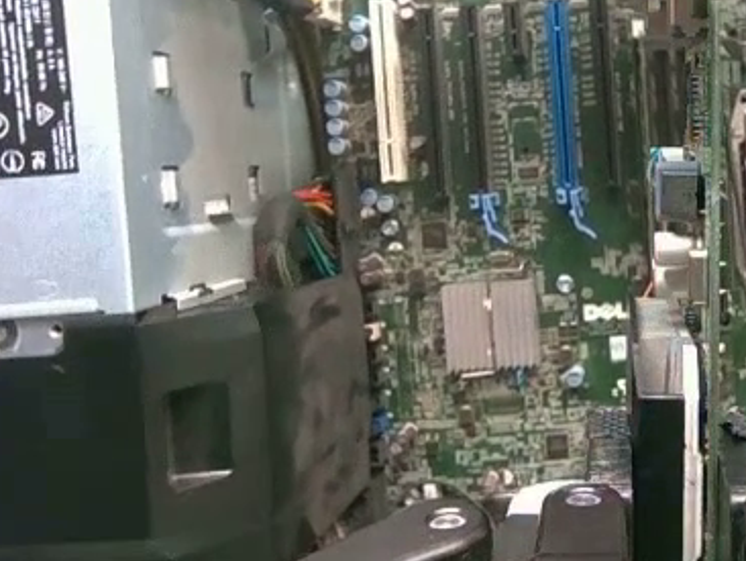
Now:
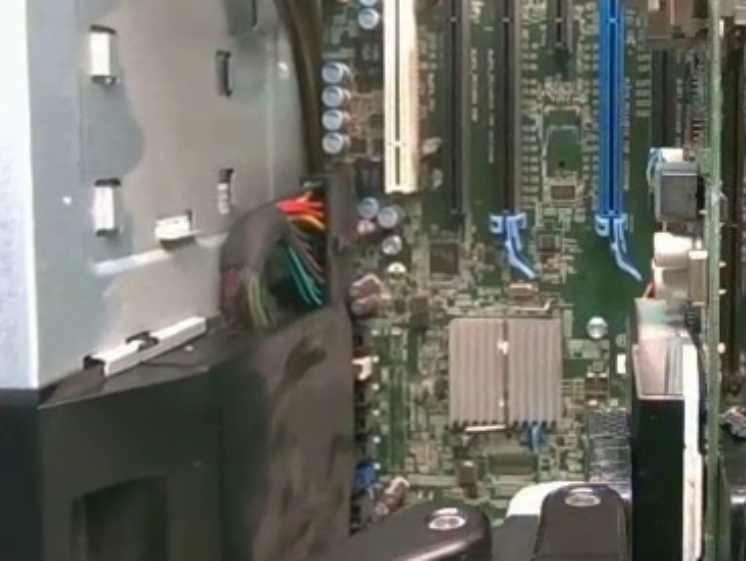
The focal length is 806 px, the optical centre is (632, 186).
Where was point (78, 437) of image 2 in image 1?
[163, 349]
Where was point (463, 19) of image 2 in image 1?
[436, 37]
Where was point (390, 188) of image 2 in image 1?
[385, 178]
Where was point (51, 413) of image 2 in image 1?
[144, 329]
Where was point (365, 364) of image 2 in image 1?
[375, 328]
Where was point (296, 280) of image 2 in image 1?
[314, 257]
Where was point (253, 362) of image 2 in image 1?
[285, 306]
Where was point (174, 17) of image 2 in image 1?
[209, 45]
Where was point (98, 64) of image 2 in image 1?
[159, 79]
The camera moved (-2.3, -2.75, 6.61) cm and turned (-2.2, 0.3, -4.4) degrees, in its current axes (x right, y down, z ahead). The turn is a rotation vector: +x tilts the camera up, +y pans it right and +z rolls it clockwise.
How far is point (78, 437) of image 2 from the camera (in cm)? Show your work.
Same point in image 1: (163, 349)
Lens distortion: too large to triangulate
Estimated depth ≈ 18.1 cm
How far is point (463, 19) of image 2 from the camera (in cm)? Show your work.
Same point in image 1: (436, 37)
Lens distortion: small
With the camera's turn undone = (436, 37) rotated by (2.2, -0.3, 4.4) degrees = (443, -10)
Disparity in y = -10 − 19 = -29 px
Pixels from centre = -10 − 186 = -196 px
Depth = (focal length × move down − pixels from centre × move ahead) / disparity = (806 × (-2.75) − (-196) × 6.61) / (-29) = (-2216.5 − (-1295.56)) / (-29) = -920.94 / (-29) = 31.8 cm
